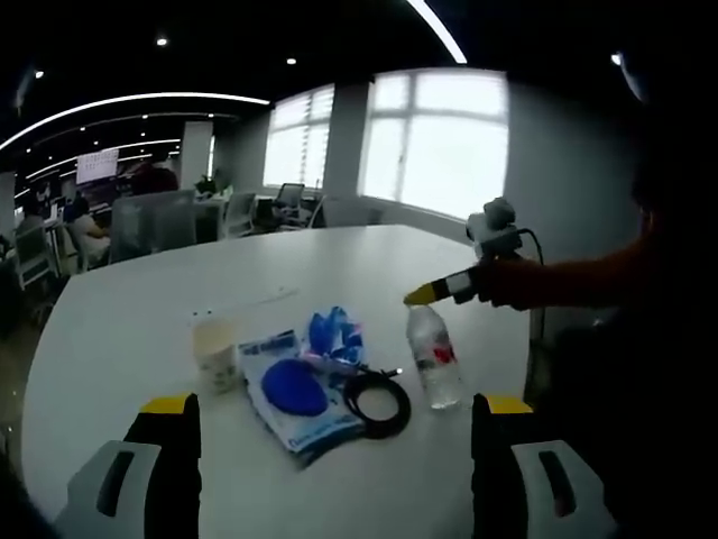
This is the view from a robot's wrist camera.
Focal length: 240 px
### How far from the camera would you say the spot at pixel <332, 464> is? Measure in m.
0.220 metres

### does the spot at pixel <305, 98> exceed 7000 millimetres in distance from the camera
No

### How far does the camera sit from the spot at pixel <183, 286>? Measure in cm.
53.4 centimetres

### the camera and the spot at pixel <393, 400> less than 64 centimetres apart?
Yes

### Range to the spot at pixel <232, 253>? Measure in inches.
30.3 inches

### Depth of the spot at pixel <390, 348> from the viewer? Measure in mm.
420 millimetres

